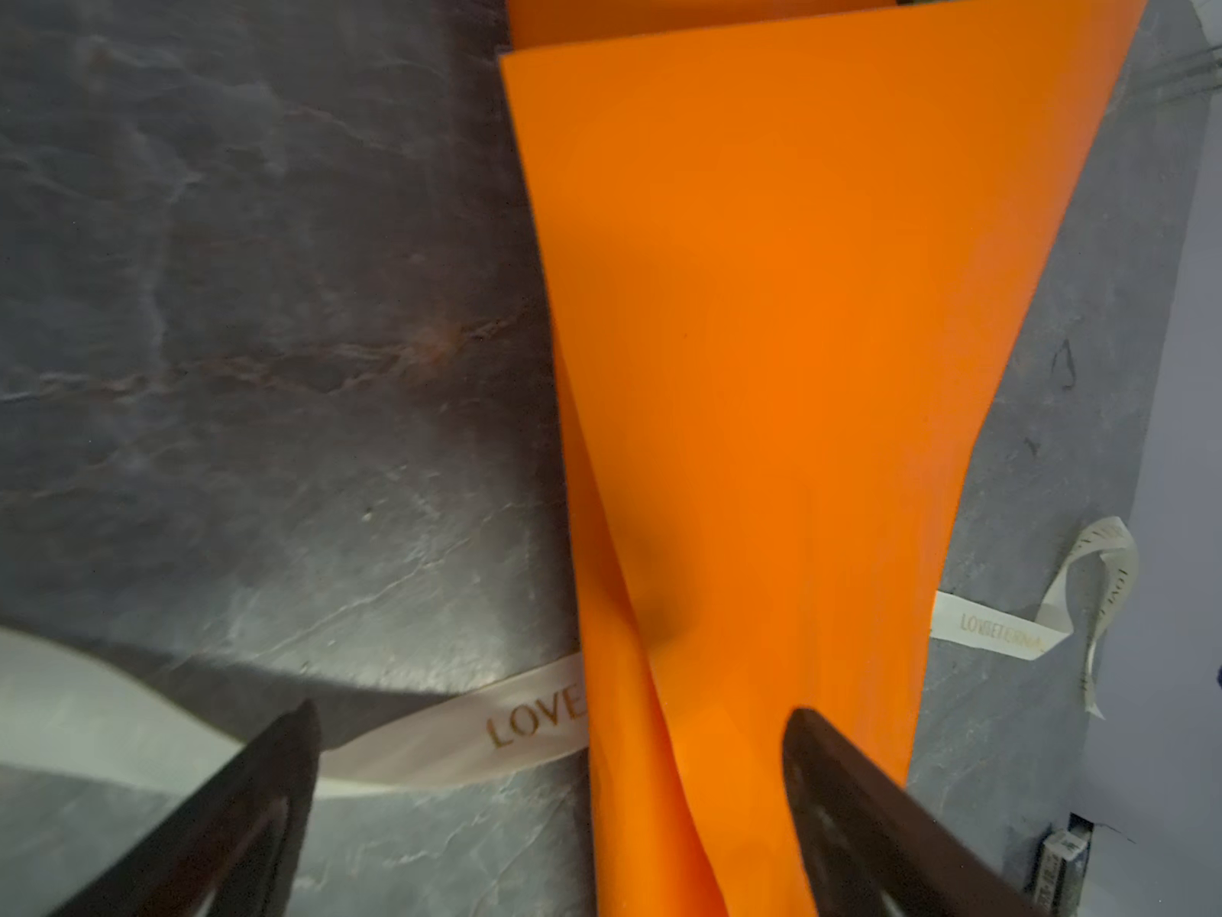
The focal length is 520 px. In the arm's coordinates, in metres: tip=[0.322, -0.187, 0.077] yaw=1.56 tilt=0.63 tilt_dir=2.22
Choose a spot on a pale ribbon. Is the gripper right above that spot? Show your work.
Pale ribbon: at (509, 730)
Spot straight below the gripper: (421, 622)
Error right in the picture ≈ 0.028 m
Error up in the picture ≈ -0.040 m
Picture right, in the arm's axes = (cos(yaw), sin(yaw)) = (cos(1.56), sin(1.56)) = (0.011, 1.000)
Picture up, in the arm's axes = (-sin(yaw), cos(yaw)) = (-1.000, 0.011)
Move = error right · picture right + error up · picture up = 0.028 · (0.011, 1.000) + (-0.040) · (-1.000, 0.011) = (0.040, 0.028) m
Target = tip + move = (0.322, -0.187) + (0.040, 0.028) = (0.362, -0.159) m
Length of the move = √(0.040² + 0.028²) = 0.049 m
Lined up (within 0.02 m)? 0.049 ≥ 0.02, so no
